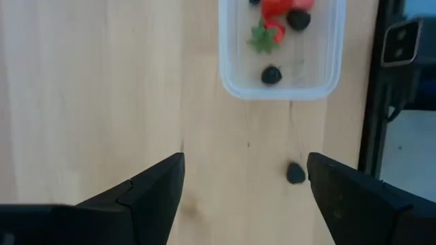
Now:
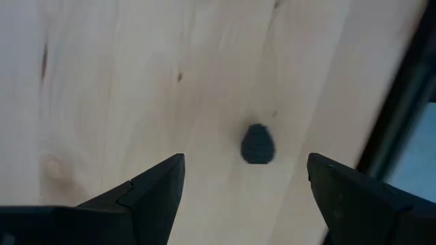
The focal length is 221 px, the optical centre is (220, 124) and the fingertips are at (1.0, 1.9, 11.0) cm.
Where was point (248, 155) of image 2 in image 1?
[291, 179]
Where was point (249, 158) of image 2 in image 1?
[292, 181]
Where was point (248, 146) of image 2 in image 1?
[290, 175]
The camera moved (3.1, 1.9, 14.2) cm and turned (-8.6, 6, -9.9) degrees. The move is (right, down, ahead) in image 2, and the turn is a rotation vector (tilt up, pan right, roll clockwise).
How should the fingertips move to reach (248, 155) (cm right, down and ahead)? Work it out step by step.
Same point in image 1: (291, 179)
Lens distortion: small
Corrected for the turn = (291, 179) rotated by (8.6, -6, 9.9) degrees = (258, 153)
Parallax in x = 258 - 248 = 10 px
Pixels from centre = 258 - 220 = 38 px
Depth = (focal length × move right - pixels from centre × move ahead) / parallax = (221 × 3.1 - 38 × 14.2) / 10 = (685.1 - 539.6) / 10 = 145.5 / 10 = 14.6 cm
Right of the camera = (x - centre x) × depth / focal length = (248 - 220) × 14.6 / 221 = 1.8 cm
Down from the camera = (y - centre y) × depth / focal length = (155 - 124) × 14.6 / 221 = 2.0 cm
From the fingertips = (right, down, depth) - fingertips = (1.8, 2.0, 14.6) - (1.0, 1.9, 11.0) = (0.8, 0.1, 3.6) cm
Between the fingers? no
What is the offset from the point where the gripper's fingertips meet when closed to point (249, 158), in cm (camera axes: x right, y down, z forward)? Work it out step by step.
Same point in image 1: (292, 181)
Lens distortion: small
Corrected for the turn = (292, 181) rotated by (8.6, -6, 9.9) degrees = (258, 155)
Parallax in x = 258 - 249 = 9 px, too small to triangulate
Estimated depth ≈ 14.8 cm
Right of the camera = (x - centre x) × depth / focal length = (249 - 220) × 14.8 / 221 = 1.9 cm
Down from the camera = (y - centre y) × depth / focal length = (158 - 124) × 14.8 / 221 = 2.3 cm
From the fingertips = (right, down, depth) - fingertips = (1.9, 2.3, 14.8) - (1.0, 1.9, 11.0) = (0.9, 0.4, 3.8) cm
Between the fingers? no
